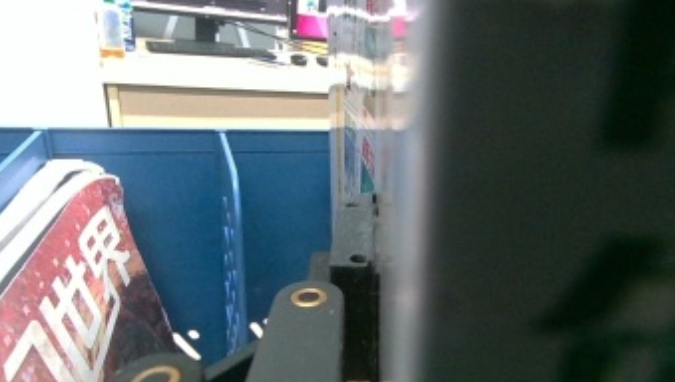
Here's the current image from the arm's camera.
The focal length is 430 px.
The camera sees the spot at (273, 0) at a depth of 1.68 metres.
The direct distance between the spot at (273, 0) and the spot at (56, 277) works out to 1.71 metres.
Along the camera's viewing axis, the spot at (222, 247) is 0.27 metres out.
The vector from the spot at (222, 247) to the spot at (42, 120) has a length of 1.23 metres.
